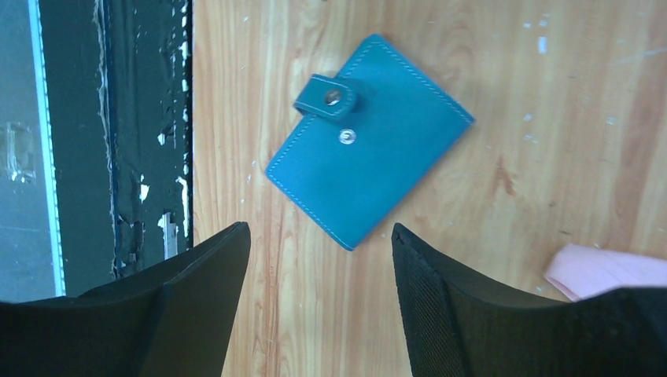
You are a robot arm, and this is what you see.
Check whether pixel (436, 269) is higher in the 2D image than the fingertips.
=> no
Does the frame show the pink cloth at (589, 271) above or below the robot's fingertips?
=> below
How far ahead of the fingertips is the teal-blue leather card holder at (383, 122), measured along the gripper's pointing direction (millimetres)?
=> 66
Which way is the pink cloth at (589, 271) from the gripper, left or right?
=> right
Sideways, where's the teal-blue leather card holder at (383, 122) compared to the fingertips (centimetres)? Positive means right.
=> 3.5
